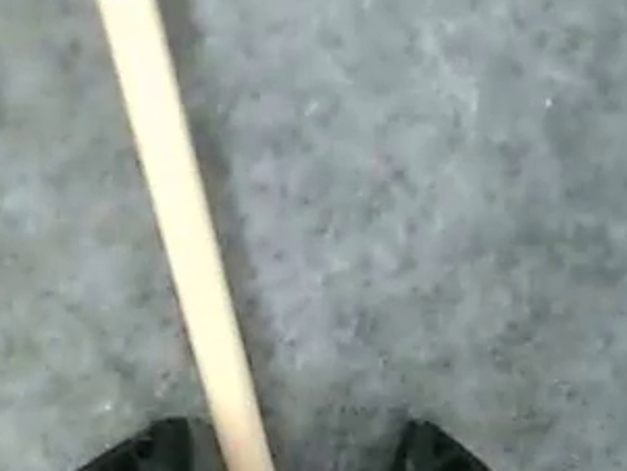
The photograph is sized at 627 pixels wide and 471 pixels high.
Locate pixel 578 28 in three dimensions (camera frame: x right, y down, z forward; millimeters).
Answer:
(36, -28, 137)

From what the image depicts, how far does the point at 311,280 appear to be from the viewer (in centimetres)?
13.5

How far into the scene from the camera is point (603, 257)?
147 mm

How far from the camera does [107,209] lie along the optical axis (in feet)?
0.414

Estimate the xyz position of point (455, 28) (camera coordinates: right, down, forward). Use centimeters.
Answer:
(1.9, -2.8, 13.2)

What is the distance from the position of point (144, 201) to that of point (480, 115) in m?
0.048

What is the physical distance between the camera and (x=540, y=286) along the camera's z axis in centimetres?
14.5

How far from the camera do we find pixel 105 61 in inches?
4.81

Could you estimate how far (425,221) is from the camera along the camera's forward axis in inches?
5.42

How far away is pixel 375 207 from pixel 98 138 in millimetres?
40

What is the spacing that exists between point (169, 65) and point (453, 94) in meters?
0.040

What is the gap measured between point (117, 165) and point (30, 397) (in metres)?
0.035

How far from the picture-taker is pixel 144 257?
129mm

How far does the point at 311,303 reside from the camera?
136 millimetres
